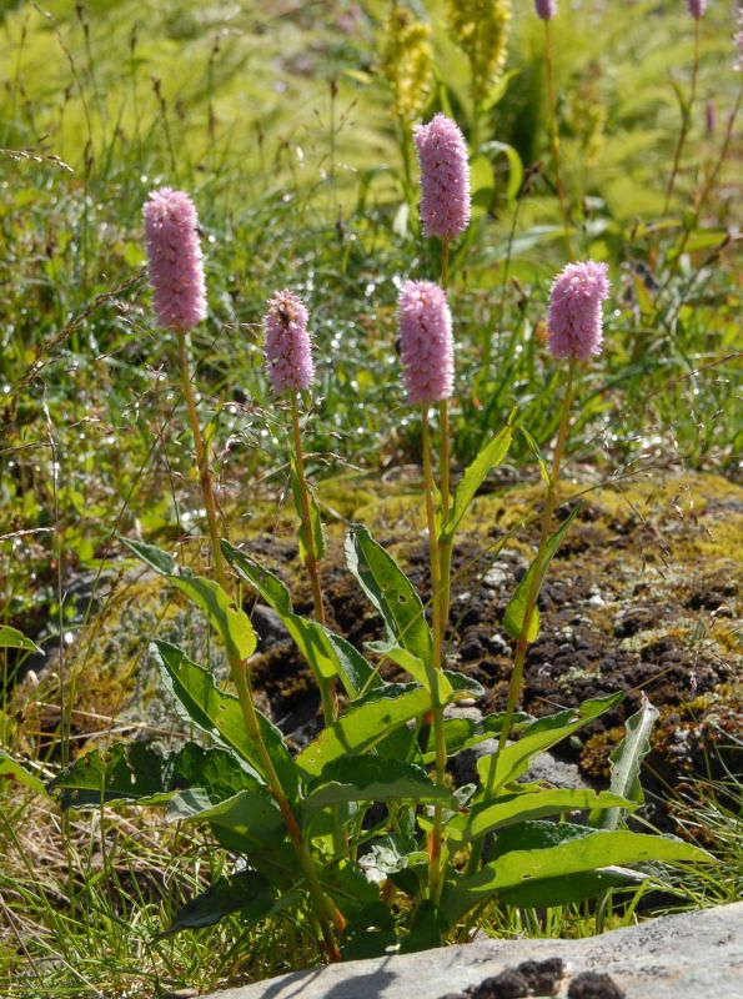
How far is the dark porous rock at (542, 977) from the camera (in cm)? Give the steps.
Edges: (519, 970), (564, 970)
True size ≈ 6.2 cm
Apparent size = 564 - 519 = 45 px
Focal length ≈ 1280 px
Depth = focal length × true size / apparent size = 1280 × 6.2 / 45 = 176.4 cm
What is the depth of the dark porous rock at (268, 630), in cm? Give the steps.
Edges: (256, 603), (275, 645)
True size ≈ 11.4 cm
Apparent size = √((275 - 256)² + (645 - 603)²) = 46 px
Depth = focal length × true size / apparent size = 1280 × 11.4 / 46 = 317.2 cm
